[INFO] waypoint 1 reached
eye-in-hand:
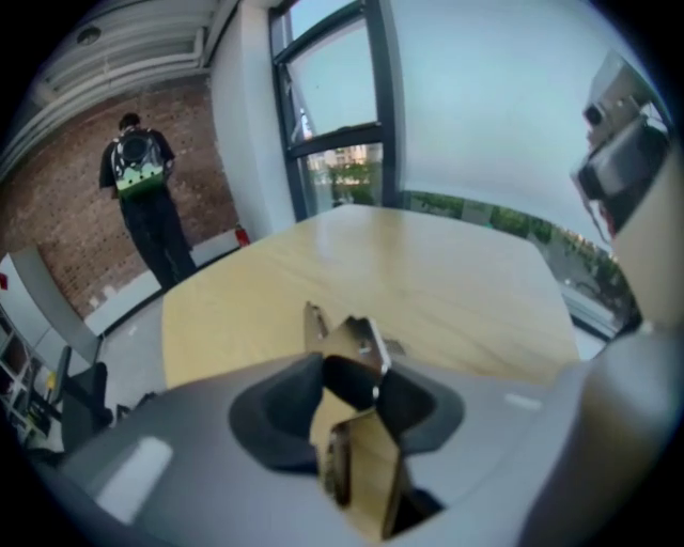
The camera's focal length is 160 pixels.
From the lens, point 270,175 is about 111.5 centimeters away.
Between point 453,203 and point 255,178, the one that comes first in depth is point 453,203.
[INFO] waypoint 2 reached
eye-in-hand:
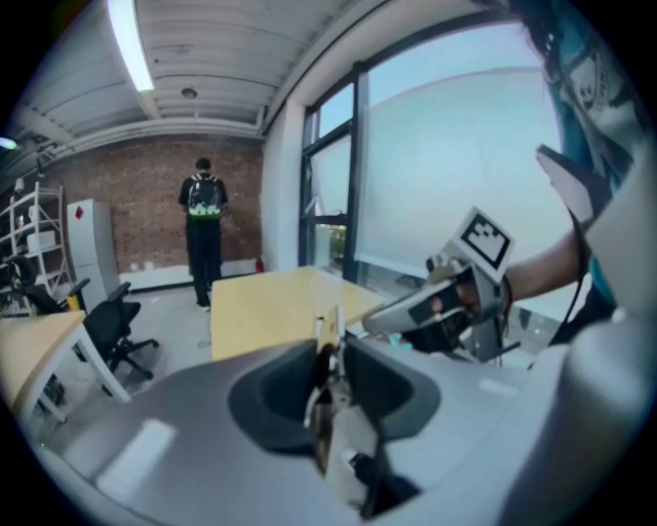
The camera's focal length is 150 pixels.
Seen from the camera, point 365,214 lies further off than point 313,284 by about 41.2 centimeters.
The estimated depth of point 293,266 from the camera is 198.7 centimeters.
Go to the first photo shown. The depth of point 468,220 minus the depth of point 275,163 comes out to -37.2 centimeters.
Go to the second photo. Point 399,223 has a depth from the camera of 95.5 centimeters.
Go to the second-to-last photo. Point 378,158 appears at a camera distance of 82.3 centimeters.
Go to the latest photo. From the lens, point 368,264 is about 129.0 centimeters away.
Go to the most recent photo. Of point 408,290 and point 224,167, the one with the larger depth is point 224,167.
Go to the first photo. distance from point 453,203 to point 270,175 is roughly 129.8 centimeters
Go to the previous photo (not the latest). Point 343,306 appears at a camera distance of 18.7 centimeters.
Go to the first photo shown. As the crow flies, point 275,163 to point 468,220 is 141.6 centimeters.
